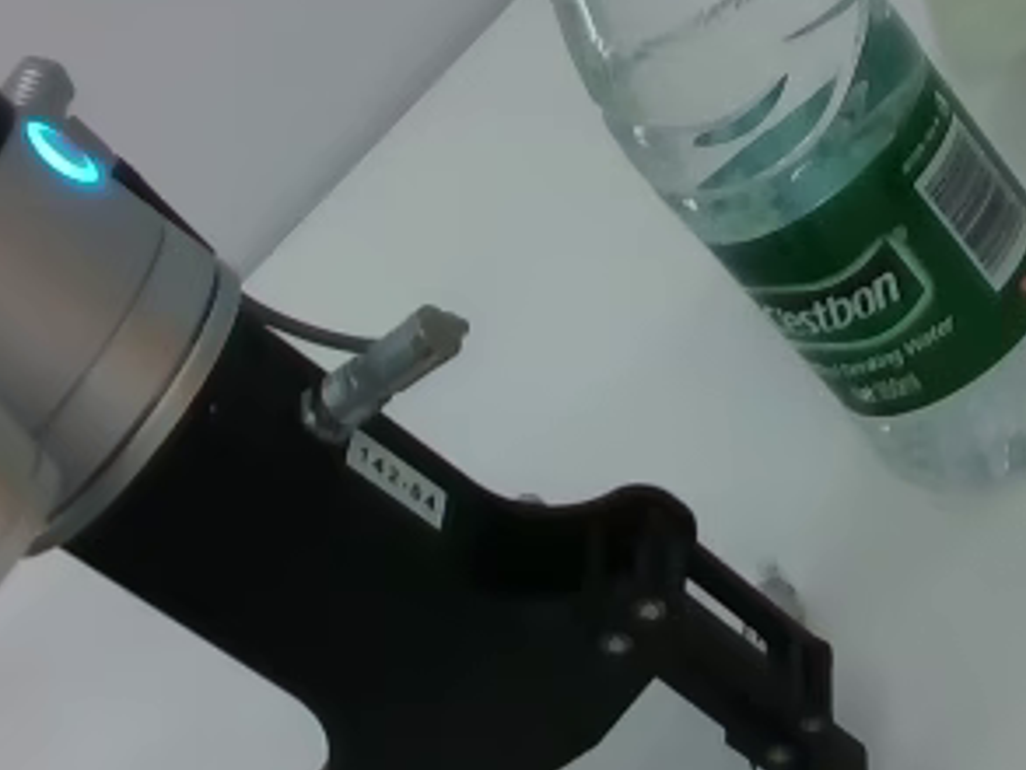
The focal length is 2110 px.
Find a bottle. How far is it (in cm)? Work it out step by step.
Position in the image: (758, 75)
Opposite edges: (663, 194), (888, 4)
Apparent span = sqrt((888 - 663)^2 + (194 - 4)^2) = 294 px
Real span ≈ 5.7 cm
Distance from the camera = focal length * real span / apparent span = 2110 * 5.7 / 294 = 40.9 cm
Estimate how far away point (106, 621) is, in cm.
71.0
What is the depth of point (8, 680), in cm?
72.6
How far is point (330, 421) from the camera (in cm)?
33.0
